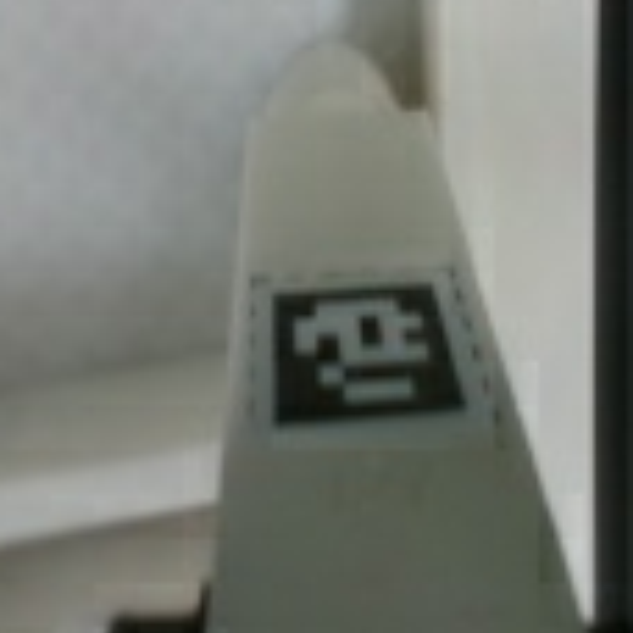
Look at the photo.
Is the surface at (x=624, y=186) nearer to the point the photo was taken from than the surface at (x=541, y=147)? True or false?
False.
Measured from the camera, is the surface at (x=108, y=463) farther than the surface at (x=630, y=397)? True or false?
False.
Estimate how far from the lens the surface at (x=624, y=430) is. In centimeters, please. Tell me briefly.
Maybe 19.7 centimeters.
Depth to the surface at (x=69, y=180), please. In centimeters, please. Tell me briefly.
18.1 centimeters or so.
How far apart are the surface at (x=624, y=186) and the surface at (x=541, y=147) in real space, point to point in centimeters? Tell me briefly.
roughly 4.0 centimeters
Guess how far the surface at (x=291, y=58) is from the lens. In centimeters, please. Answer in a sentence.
The depth is 17.6 centimeters.
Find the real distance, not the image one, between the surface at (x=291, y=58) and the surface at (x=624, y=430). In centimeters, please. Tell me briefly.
roughly 8.8 centimeters
